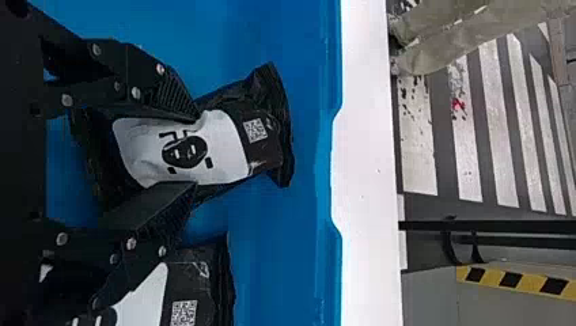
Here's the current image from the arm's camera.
What is the depth value of the surface at (287, 266)? [cm] Number only.
20.1
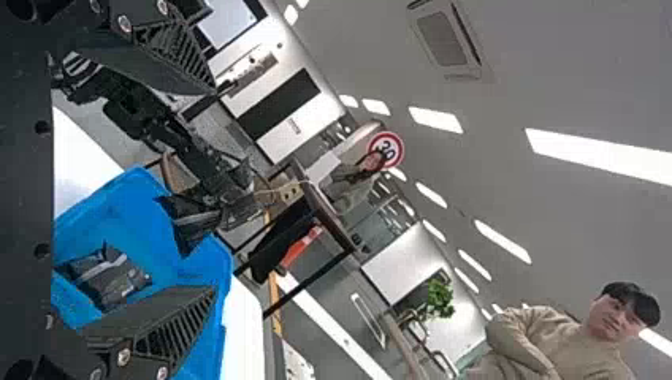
What is the depth value of the surface at (487, 284)? [cm] Number only.
654.8
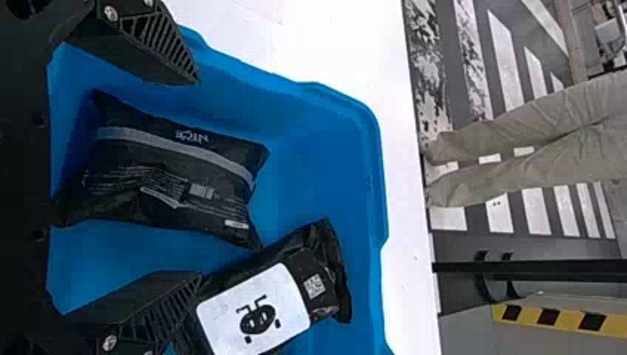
What is the depth value of the surface at (317, 278)? [cm] Number only.
23.8
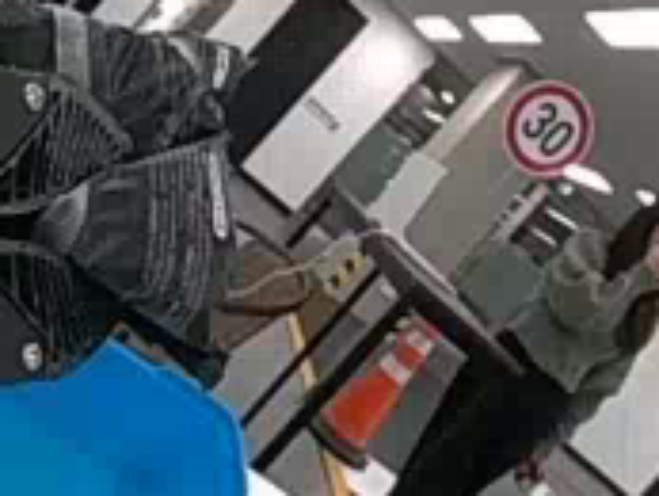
What is the depth value of the surface at (607, 78)? [cm] Number only.
497.8
